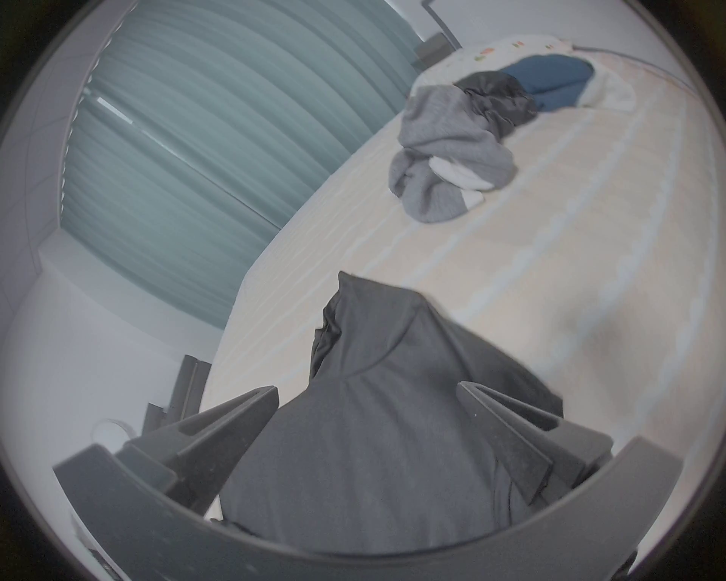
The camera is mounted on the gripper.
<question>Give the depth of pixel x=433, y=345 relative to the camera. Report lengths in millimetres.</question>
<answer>approximately 163 mm</answer>
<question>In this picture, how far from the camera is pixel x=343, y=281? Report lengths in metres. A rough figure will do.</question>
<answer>approximately 0.30 m</answer>
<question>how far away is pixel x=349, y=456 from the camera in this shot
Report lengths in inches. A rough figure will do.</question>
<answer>approximately 6 in</answer>
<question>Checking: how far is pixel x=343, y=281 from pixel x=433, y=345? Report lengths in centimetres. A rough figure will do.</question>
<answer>approximately 17 cm</answer>
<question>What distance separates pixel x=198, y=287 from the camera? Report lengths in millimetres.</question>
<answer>approximately 1770 mm</answer>
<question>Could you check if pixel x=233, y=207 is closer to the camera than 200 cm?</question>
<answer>yes</answer>
